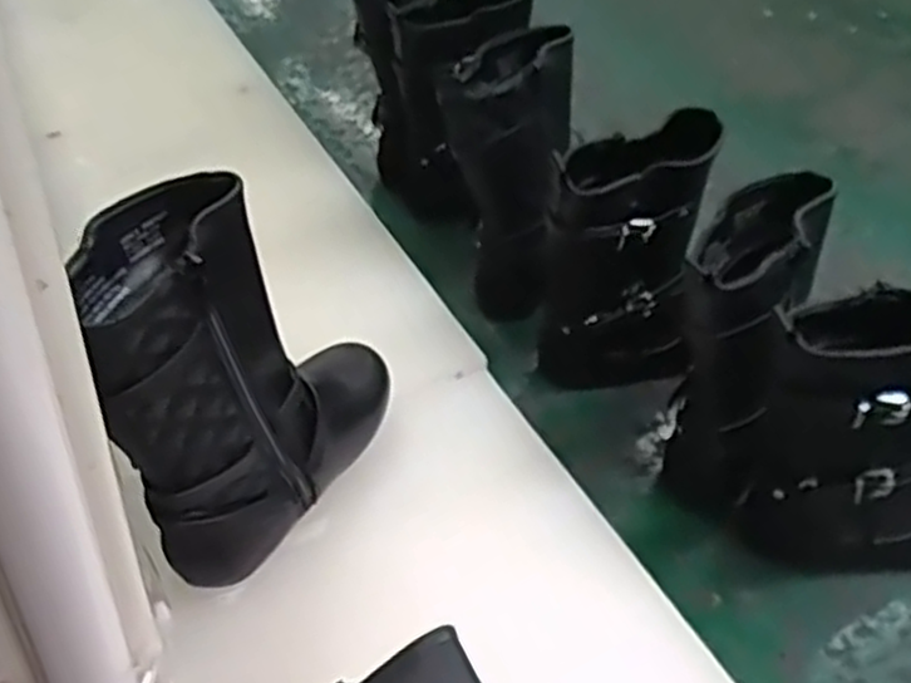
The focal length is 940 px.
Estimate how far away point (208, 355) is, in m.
0.412
